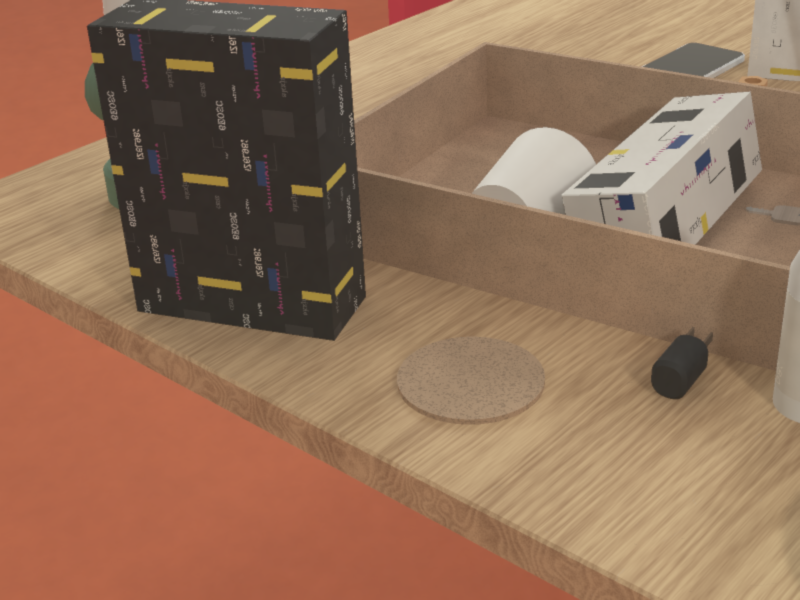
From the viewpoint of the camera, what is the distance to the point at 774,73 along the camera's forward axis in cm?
124.5

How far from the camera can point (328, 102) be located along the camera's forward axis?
78.4 centimetres

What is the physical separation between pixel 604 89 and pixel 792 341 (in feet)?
1.439

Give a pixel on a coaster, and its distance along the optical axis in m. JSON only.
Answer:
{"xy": [471, 380], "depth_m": 0.795}

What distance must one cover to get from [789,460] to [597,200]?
0.781 ft

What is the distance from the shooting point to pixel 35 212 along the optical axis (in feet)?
3.456

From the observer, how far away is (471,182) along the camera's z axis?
1.060m

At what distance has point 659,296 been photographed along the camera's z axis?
820 mm

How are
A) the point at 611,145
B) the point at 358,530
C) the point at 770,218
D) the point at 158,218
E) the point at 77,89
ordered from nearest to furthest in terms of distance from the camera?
the point at 158,218 < the point at 770,218 < the point at 611,145 < the point at 358,530 < the point at 77,89

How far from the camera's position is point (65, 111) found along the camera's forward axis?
138.01 inches

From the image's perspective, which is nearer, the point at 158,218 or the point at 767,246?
the point at 158,218

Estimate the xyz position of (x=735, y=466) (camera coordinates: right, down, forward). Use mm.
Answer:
(196, 97, 714)

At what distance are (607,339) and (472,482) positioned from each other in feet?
0.590

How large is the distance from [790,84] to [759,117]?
0.224m

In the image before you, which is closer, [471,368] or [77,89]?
[471,368]

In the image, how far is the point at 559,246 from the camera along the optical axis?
846 millimetres

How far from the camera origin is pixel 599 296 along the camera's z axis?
847mm

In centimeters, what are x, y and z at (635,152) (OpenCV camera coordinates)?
(17.8, -11.2, 92.5)
